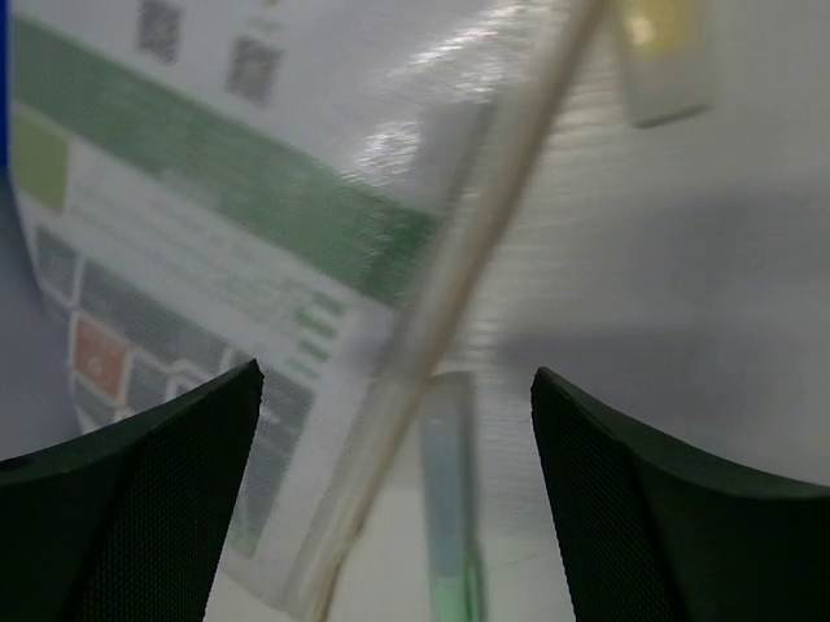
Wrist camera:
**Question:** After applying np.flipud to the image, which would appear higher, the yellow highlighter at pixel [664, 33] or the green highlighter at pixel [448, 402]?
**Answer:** the green highlighter

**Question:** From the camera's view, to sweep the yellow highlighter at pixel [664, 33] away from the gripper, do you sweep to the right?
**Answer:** yes

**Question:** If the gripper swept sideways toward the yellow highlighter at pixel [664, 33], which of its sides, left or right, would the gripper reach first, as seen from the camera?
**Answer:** left

